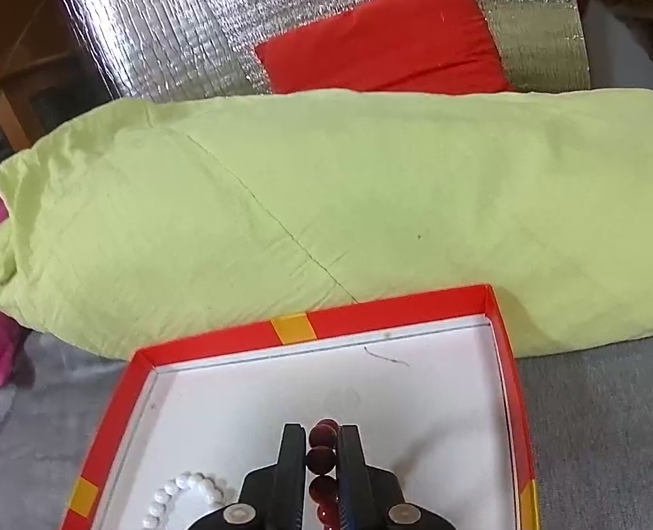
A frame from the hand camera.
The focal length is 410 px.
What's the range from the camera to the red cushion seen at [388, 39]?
That's 0.61 m.
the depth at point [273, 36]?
It's roughly 0.70 m from the lens.
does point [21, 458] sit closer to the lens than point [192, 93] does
yes
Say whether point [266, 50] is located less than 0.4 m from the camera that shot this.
no
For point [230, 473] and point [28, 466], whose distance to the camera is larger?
Point [28, 466] is further.
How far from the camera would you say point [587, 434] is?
That's 0.16 m.
